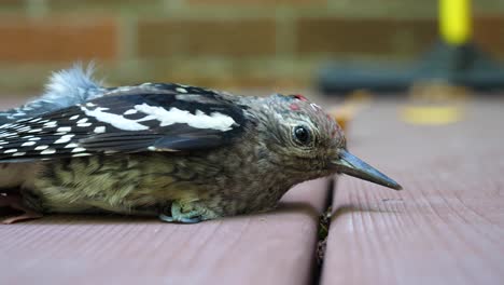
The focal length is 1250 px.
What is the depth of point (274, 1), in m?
1.69
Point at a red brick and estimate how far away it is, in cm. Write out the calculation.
Pixel: (365, 36)
Opposite edges: (297, 37), (436, 35)
Apparent size = sqrt((436 - 297)**2 + (37 - 35)**2) = 139 px
True size ~ 19.0 cm
Distance from the camera = focal length * true size / apparent size = 1250 * 19.0 / 139 = 170.9 cm
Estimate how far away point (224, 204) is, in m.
0.67
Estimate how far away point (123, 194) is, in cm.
66.4
